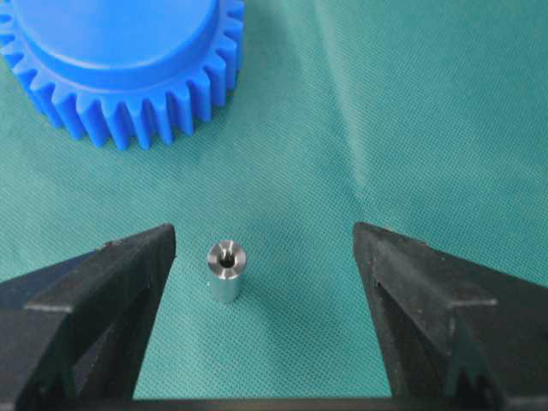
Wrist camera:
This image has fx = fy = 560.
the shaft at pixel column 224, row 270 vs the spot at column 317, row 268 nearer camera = The shaft at pixel column 224, row 270.
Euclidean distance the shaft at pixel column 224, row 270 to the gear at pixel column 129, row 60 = 7.8 cm.
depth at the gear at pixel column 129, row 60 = 18.3 cm.
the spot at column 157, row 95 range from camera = 19.3 cm.
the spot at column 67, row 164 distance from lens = 21.3 cm.
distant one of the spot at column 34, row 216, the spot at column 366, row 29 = The spot at column 366, row 29.
